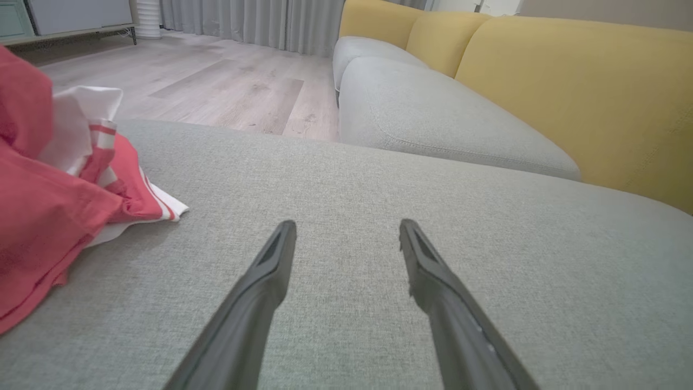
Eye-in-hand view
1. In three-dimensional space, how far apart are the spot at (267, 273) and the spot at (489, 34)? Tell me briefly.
Taking depth into account, the spot at (267, 273) and the spot at (489, 34) are 156.2 centimetres apart.
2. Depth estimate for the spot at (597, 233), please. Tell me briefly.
The spot at (597, 233) appears at a camera distance of 28.5 centimetres.
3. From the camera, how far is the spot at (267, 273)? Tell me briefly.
In camera coordinates, the spot at (267, 273) has a depth of 7.8 centimetres.
